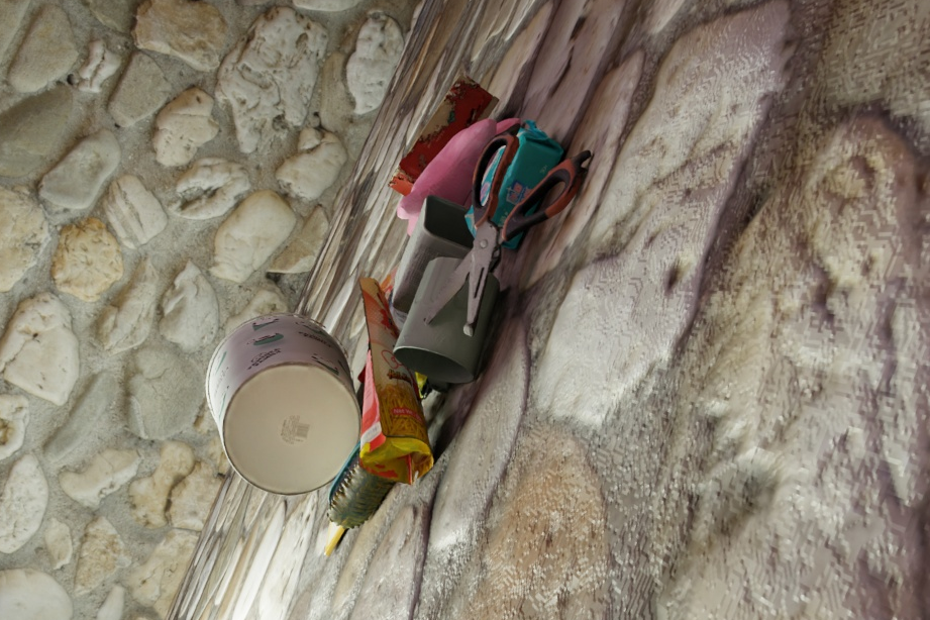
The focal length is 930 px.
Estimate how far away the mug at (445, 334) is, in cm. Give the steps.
Edge pixels: (457, 257), (414, 372)
Actual span ~ 12.4 cm
Apparent span = sqrt((457 - 414)**2 + (372 - 257)**2) = 123 px
Depth = focal length * actual span / apparent span = 930 * 12.4 / 123 = 93.8 cm
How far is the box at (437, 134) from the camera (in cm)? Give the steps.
Edge pixels: (481, 85), (399, 193)
Actual span ~ 17.8 cm
Apparent span = sqrt((481 - 399)**2 + (193 - 85)**2) = 136 px
Depth = focal length * actual span / apparent span = 930 * 17.8 / 136 = 121.7 cm
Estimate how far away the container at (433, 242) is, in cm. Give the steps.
Edge pixels: (450, 202), (403, 313)
Actual span ~ 13.7 cm
Apparent span = sqrt((450 - 403)**2 + (313 - 202)**2) = 121 px
Depth = focal length * actual span / apparent span = 930 * 13.7 / 121 = 105.3 cm
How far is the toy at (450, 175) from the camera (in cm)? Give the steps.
Edge pixels: (502, 120), (409, 234)
Actual span ~ 18.0 cm
Apparent span = sqrt((502 - 409)**2 + (234 - 120)**2) = 147 px
Depth = focal length * actual span / apparent span = 930 * 18.0 / 147 = 113.9 cm
